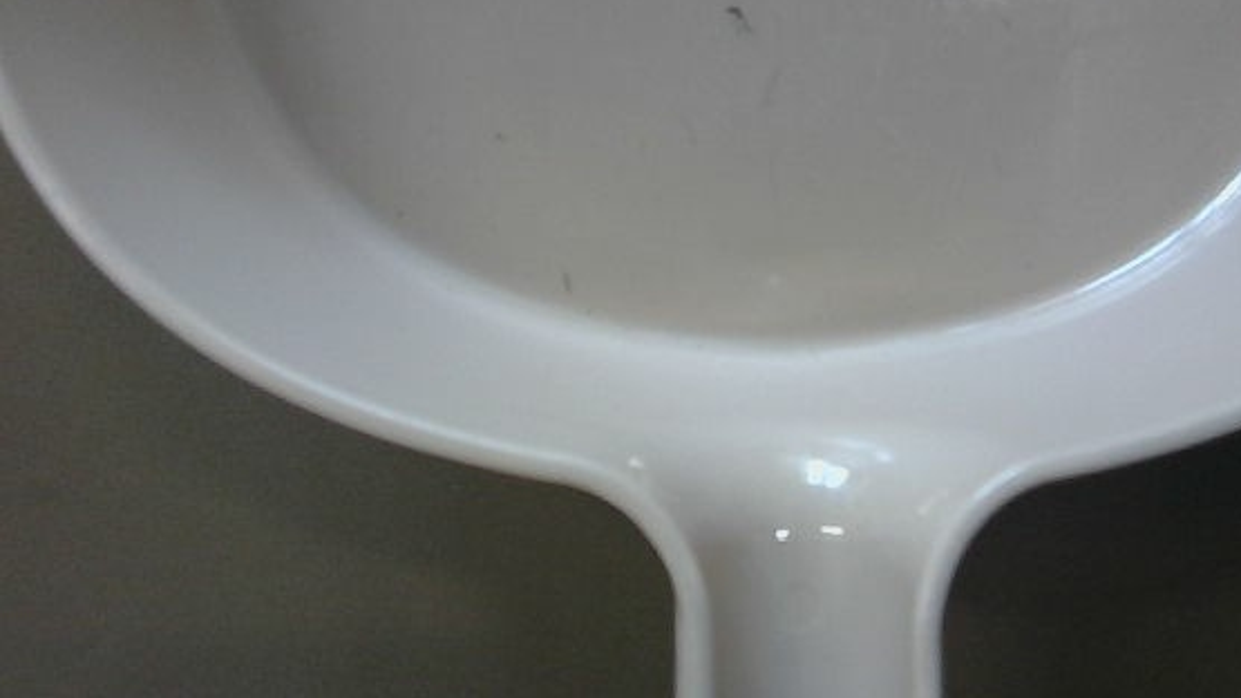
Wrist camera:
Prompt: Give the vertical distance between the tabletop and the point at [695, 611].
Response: 73 mm

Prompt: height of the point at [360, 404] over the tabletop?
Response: 55 mm

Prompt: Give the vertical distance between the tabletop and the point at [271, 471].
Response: 0 mm

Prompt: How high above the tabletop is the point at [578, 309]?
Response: 16 mm

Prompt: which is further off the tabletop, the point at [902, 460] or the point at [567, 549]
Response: the point at [902, 460]

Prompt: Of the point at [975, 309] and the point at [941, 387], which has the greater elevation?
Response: the point at [941, 387]

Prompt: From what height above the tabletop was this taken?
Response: 191 mm

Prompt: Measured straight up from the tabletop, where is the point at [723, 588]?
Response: 69 mm

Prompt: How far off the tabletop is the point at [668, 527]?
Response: 67 mm

